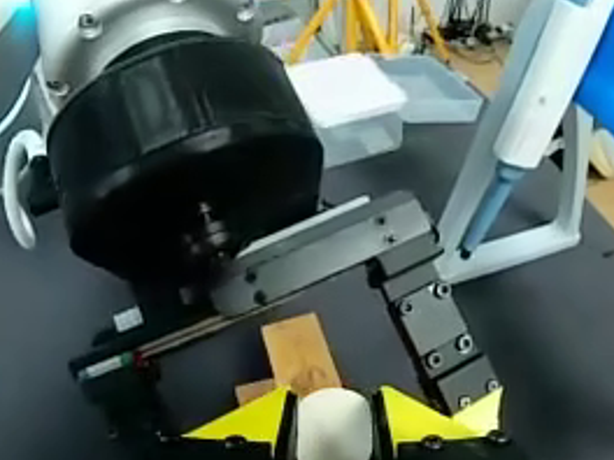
The white tapered stopper at (333, 430) closer than 0.3 m to the lens?
yes
Which one is closer up, pixel (519, 242) or pixel (224, 8)?
pixel (224, 8)
Estimate how far pixel (224, 8) lies from the white tapered stopper at (333, 430) in the physical scene.
approx. 0.151 m
